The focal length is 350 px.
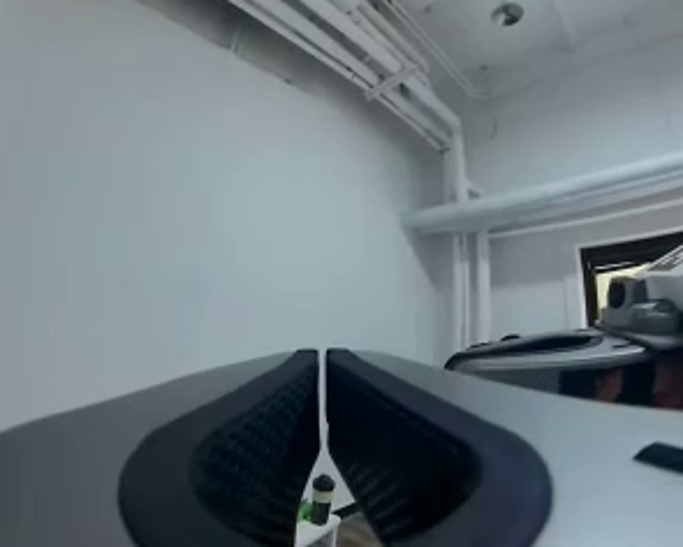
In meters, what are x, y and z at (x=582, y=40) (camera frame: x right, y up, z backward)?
(1.833, 1.599, -1.924)

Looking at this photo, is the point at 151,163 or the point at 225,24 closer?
the point at 151,163

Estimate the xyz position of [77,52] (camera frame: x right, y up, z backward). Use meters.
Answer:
(-1.094, 0.851, -1.012)

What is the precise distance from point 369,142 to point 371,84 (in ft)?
1.51

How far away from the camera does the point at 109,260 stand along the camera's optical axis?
3.834ft

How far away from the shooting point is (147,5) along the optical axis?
3.939 ft

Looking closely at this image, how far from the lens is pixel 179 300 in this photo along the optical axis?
1.36 meters

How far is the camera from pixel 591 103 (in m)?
1.95

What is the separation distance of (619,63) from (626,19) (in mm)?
325

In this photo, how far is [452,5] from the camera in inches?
71.36

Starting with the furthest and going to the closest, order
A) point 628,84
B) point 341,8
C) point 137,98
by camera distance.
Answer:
point 628,84 → point 341,8 → point 137,98

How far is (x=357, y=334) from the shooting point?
209.1 cm

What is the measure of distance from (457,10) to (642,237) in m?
1.98

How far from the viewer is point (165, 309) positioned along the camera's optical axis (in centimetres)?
132.2

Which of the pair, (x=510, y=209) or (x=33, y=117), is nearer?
(x=33, y=117)

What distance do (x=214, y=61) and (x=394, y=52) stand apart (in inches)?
41.11

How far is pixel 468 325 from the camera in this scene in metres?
2.46

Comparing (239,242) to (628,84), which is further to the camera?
(628,84)

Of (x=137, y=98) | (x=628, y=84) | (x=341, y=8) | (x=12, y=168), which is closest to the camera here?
(x=12, y=168)

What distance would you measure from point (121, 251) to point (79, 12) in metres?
1.07

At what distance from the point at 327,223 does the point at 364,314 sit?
0.59 metres

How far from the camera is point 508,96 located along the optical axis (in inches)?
92.78

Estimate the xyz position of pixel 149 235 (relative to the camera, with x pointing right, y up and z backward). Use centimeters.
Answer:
(-76.4, 12.7, -127.9)
